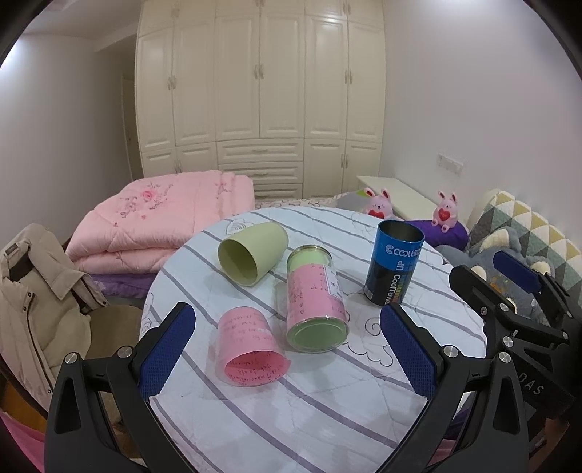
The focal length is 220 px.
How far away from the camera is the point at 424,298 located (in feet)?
0.963

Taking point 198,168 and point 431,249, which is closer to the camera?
point 431,249

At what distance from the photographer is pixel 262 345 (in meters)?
0.181

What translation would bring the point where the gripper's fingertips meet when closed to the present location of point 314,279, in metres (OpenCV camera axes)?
(0.033, 0.010, 0.120)

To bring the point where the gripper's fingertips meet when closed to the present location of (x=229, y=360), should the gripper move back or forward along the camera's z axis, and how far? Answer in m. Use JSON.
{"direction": "forward", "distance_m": 0.040}

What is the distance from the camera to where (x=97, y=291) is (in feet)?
1.875

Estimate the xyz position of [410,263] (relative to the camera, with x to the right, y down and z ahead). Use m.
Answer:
(0.155, 0.029, 0.247)

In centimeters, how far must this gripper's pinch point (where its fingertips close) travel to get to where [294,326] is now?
9.7

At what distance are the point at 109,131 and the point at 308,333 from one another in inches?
140.14

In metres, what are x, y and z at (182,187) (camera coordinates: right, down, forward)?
(-0.612, -0.308, 1.198)

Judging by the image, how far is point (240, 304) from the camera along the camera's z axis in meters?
0.298

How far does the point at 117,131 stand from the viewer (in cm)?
233.0

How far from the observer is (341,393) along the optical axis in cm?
18.6

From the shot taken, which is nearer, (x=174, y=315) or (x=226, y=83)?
(x=174, y=315)

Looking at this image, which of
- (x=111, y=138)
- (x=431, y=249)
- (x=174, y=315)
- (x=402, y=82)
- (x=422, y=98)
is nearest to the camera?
(x=174, y=315)

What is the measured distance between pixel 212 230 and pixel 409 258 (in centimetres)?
38.8

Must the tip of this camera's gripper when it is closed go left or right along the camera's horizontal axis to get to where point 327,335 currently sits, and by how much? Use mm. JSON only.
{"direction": "right", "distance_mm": 44}

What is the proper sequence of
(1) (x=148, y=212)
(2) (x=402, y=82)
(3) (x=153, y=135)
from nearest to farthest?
1. (1) (x=148, y=212)
2. (2) (x=402, y=82)
3. (3) (x=153, y=135)

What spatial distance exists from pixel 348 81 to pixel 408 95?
22.29 inches

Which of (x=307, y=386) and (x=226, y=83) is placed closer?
(x=307, y=386)

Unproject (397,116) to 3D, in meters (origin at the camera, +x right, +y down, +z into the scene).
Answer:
(0.981, -1.087, 1.585)

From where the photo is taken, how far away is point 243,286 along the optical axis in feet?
1.076

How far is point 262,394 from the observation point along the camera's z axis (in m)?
0.187

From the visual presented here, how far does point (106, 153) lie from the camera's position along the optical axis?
217.9 centimetres

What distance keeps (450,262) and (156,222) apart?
3.869ft

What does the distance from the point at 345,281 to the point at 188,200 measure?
3.151 feet

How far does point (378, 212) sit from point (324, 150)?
56.30 inches
